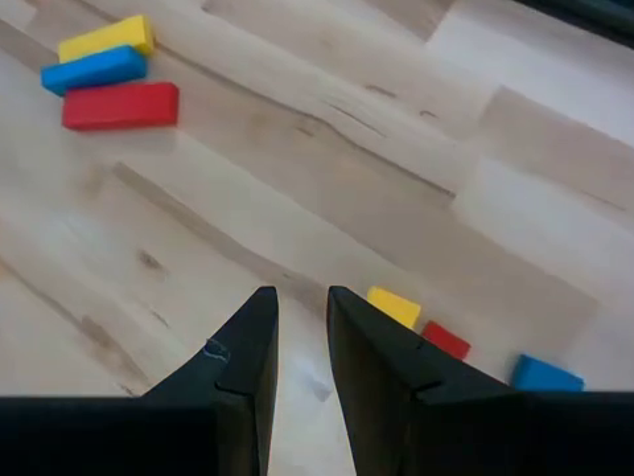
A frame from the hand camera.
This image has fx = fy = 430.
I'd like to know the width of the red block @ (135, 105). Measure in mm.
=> Just about 32 millimetres.
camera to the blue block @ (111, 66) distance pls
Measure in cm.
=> Around 31.3 centimetres.
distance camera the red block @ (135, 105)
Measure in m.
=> Its depth is about 0.313 metres.
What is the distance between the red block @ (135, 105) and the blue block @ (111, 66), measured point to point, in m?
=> Estimated: 0.033 metres.
